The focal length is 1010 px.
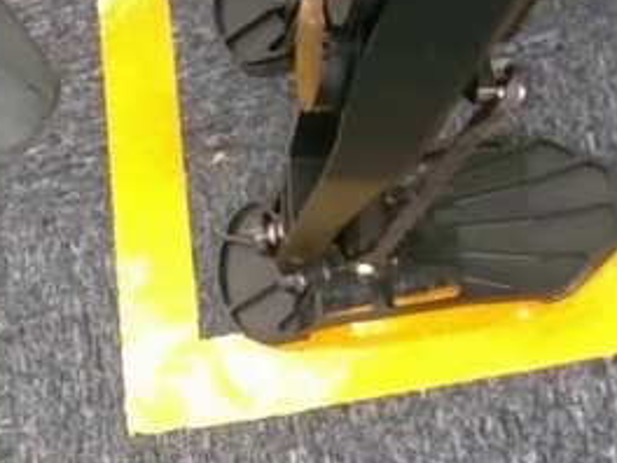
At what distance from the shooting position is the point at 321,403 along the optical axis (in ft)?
2.321

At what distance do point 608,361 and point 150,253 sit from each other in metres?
0.332

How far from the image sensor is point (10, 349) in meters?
0.806

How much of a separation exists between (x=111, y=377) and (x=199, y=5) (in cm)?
31.1

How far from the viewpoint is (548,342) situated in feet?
2.211

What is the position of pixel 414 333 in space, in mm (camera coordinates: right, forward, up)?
(67, 702, -69)

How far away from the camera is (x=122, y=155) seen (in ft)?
2.716

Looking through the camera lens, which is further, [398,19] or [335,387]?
[335,387]

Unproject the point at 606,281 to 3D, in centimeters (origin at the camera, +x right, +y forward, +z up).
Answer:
(17.5, 67.5, -3.4)

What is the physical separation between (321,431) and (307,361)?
5.1cm

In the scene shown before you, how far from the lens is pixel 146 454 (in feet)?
2.420

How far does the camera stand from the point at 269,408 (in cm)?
71.8

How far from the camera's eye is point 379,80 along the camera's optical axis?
0.444 m

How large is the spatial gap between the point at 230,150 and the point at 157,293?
122 millimetres

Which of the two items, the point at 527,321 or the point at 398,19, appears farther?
the point at 527,321

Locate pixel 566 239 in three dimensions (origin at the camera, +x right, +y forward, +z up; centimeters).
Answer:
(15.1, 67.5, -0.8)

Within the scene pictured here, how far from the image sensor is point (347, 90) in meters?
0.459

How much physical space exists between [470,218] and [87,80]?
0.358 m

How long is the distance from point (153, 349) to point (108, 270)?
0.080 meters

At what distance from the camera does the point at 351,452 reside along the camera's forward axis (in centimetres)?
69.0
